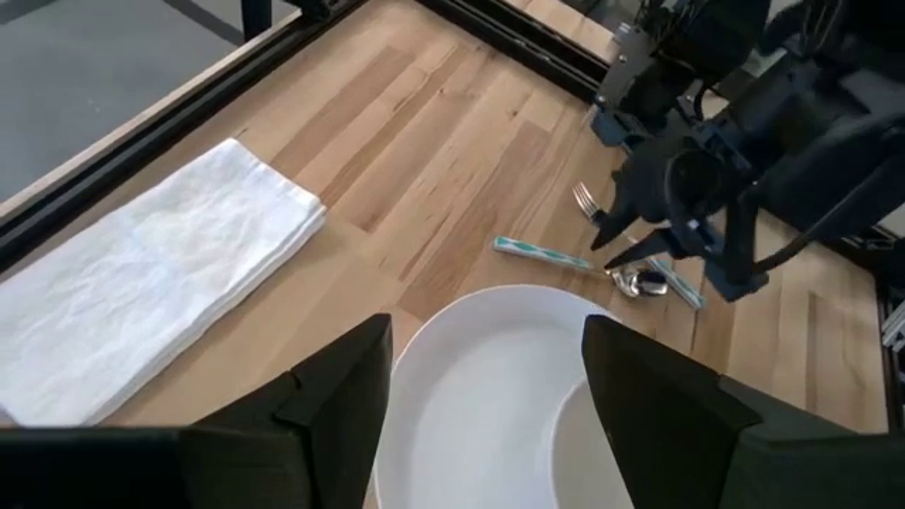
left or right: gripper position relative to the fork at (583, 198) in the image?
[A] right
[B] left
[B]

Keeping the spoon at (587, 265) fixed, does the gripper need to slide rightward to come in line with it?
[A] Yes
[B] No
[A]

